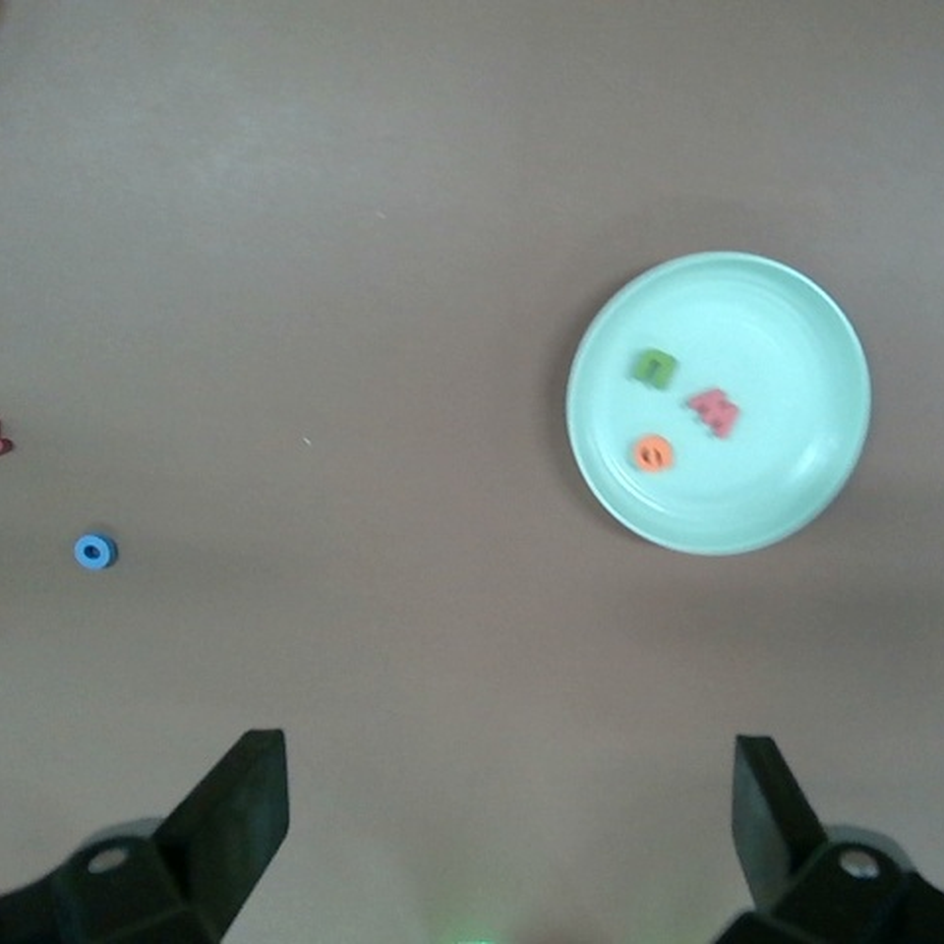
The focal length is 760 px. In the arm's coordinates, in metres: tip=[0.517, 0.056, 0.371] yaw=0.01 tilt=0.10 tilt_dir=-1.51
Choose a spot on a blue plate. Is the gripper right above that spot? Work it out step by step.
Blue plate: at (716, 388)
Where the gripper would land: (543, 447)
Error right in the image ≈ 0.117 m
Error up in the image ≈ 0.041 m
Image right, in the arm's axes = (cos(yaw), sin(yaw)) = (cos(0.01), sin(0.01)) = (1.000, 0.010)
Image up, in the arm's axes = (-sin(yaw), cos(yaw)) = (-0.010, 1.000)
Move = error right × image right + error up × image up = 0.117 × (1.000, 0.010) + 0.041 × (-0.010, 1.000) = (0.117, 0.042) m
Goal = tip + move = (0.517, 0.056) + (0.117, 0.042) = (0.634, 0.098) m
Distance to move = √(0.117² + 0.042²) = 0.124 m
Lined up (within 0.02 m)? 0.124 ≥ 0.02, so no
